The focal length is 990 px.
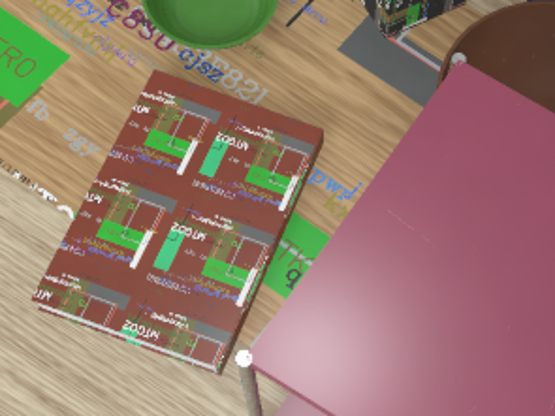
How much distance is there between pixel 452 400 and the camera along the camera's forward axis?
477mm

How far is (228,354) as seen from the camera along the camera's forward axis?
2.205 ft

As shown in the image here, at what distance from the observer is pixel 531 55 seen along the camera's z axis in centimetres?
75.8

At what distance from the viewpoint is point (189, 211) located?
70.4 centimetres

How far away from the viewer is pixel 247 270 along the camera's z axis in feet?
2.242

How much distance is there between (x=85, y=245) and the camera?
695 mm

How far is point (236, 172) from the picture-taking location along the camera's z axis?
2.350 ft

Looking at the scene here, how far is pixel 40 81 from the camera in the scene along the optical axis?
0.775 m

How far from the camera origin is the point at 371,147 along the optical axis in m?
0.745

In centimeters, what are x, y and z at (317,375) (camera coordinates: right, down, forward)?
(1.9, 8.2, 48.5)
